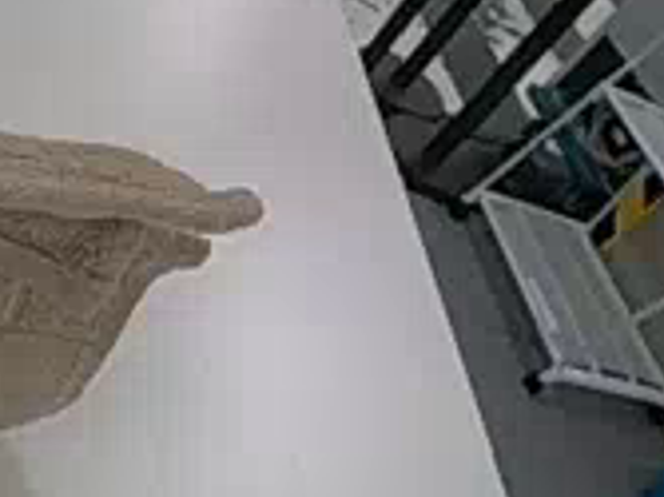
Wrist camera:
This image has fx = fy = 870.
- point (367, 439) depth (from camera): 0.456 metres.
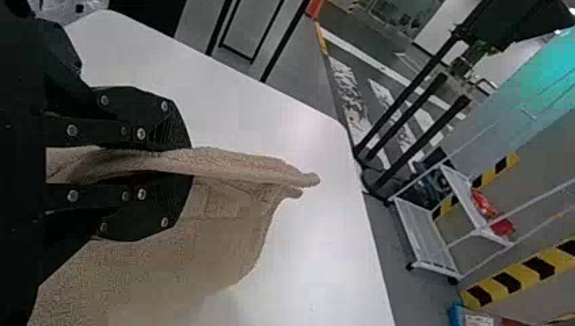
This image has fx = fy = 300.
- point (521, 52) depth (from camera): 7.559 metres.
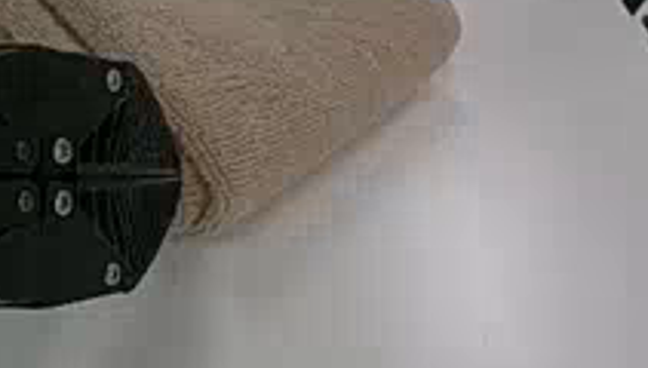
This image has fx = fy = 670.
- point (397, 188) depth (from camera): 0.296 metres.
